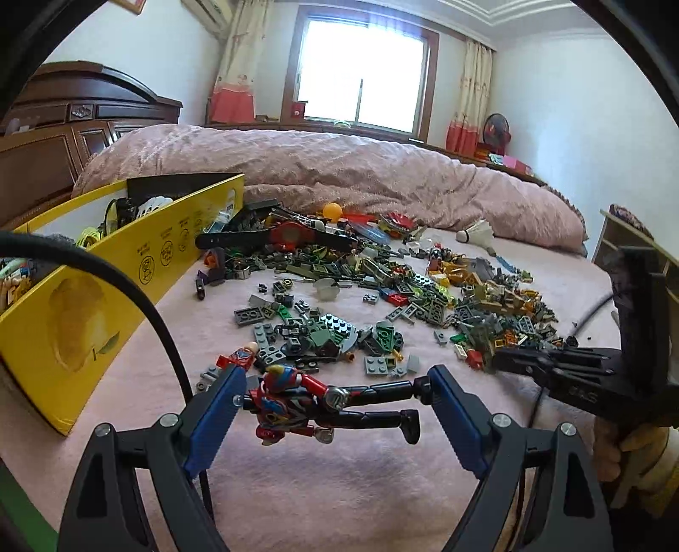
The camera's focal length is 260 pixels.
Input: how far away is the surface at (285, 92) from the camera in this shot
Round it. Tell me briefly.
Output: Depth: 7 ft.
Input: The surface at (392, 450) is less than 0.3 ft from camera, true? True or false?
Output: false
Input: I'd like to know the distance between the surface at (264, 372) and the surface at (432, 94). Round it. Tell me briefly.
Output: They're about 11 ft apart.
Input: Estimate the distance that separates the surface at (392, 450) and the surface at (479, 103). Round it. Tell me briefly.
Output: Somewhere around 11 ft.
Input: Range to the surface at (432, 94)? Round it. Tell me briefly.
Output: Close to 7 ft.
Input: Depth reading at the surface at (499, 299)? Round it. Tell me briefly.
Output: Roughly 1 ft.
